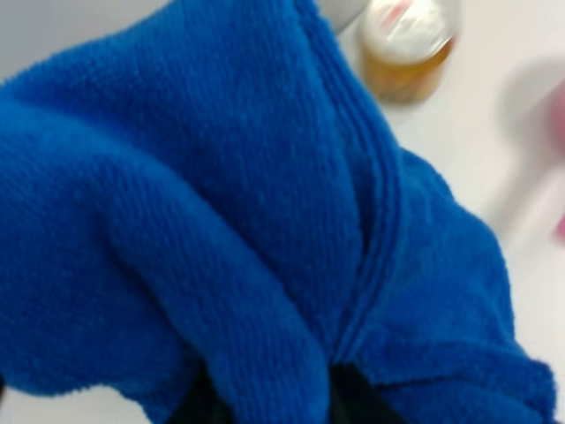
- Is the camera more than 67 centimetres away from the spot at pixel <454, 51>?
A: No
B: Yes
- A
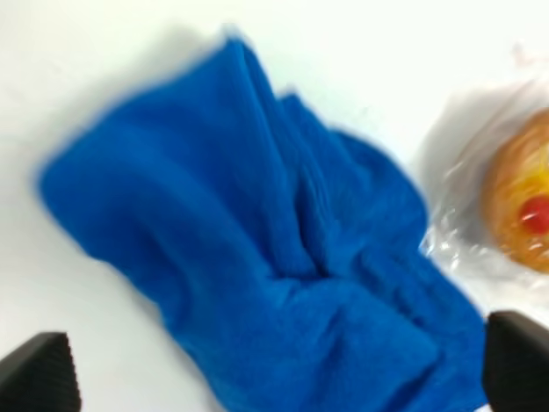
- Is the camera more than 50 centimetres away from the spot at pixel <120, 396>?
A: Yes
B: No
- B
